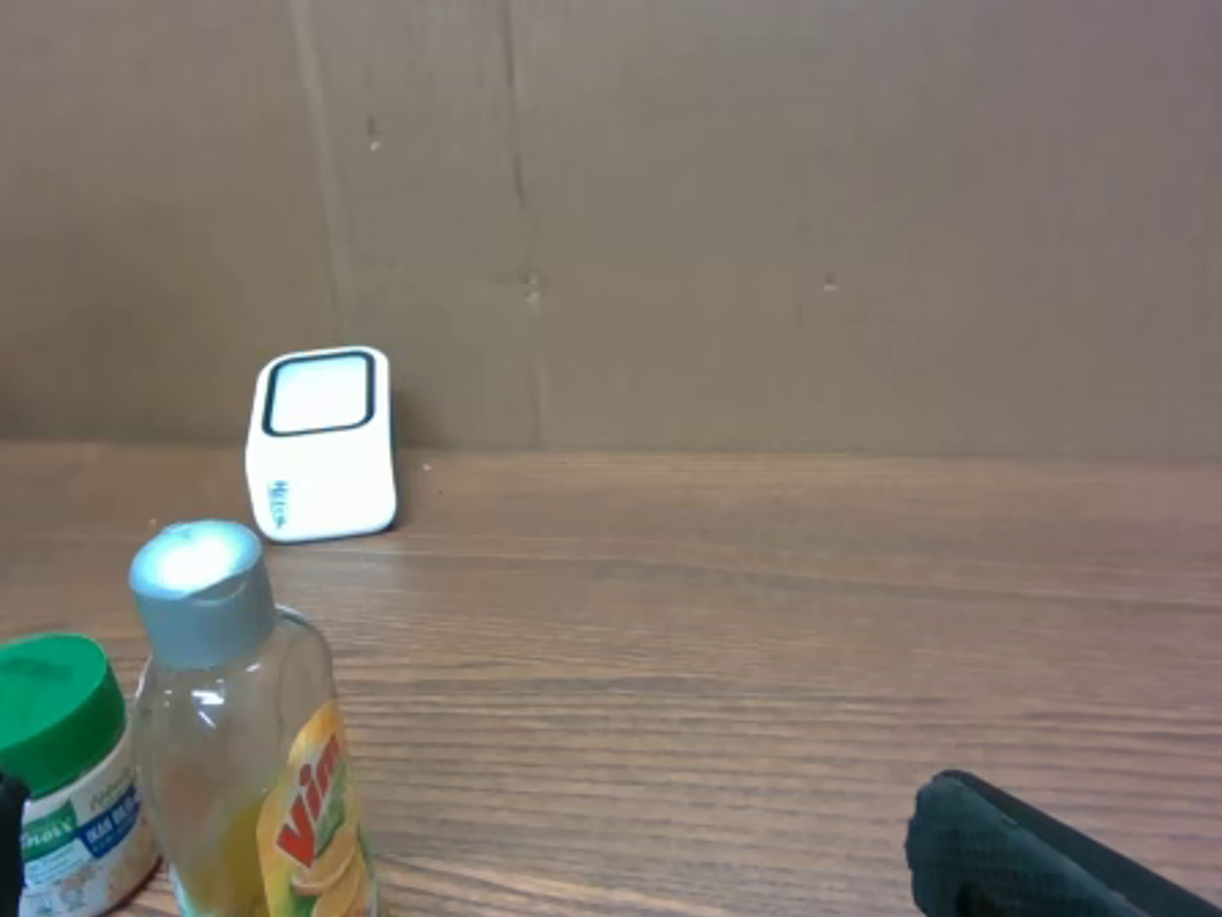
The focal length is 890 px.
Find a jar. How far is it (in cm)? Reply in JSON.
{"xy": [20, 710], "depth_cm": 29.0}
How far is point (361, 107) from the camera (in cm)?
58.8
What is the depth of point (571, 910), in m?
0.30
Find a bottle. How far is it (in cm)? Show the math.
Position in the image: (238, 732)
Edges: (140, 787), (342, 738)
Span in pixels = √((342 - 140)² + (787 - 738)²) = 208 px
Physical span ≈ 5.1 cm
Depth = focal length · physical span / span in pixels = 890 · 5.1 / 208 = 21.8 cm
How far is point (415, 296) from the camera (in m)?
0.64
